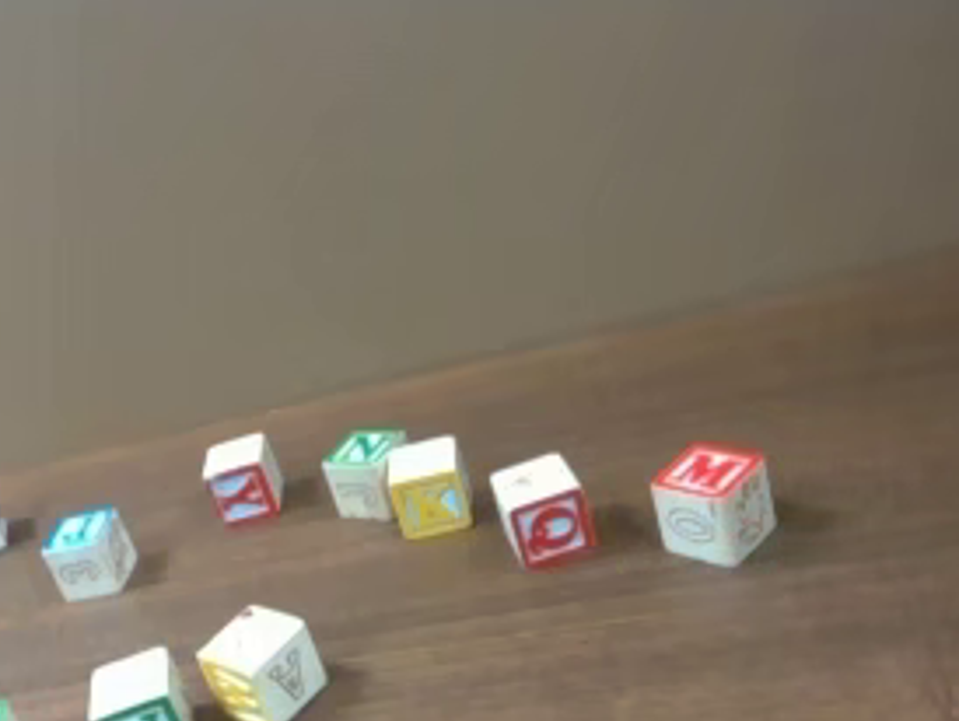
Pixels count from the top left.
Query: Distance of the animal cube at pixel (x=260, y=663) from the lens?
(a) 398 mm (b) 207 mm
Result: a
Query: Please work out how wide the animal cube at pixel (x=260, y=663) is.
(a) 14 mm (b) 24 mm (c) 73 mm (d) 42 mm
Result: d
